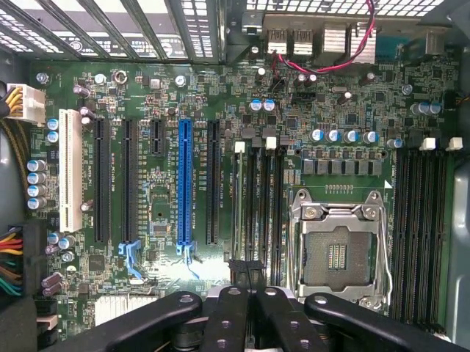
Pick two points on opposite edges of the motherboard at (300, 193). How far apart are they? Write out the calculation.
Actual size ≈ 30.9 cm
Edges: (46, 200), (451, 189)
Size in the image = √((451 - 46)² + (200 - 189)²) = 405 px
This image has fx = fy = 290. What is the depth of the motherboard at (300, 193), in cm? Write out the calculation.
Depth = focal length · actual size / size in the image = 290 · 30.9 / 405 = 22.1 cm
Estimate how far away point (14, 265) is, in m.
0.191
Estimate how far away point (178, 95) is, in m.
0.213
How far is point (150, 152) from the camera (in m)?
0.214
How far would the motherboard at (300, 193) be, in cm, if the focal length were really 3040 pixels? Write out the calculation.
Depth = focal length · actual size / size in the image = 3040 · 30.9 / 405 = 231.9 cm
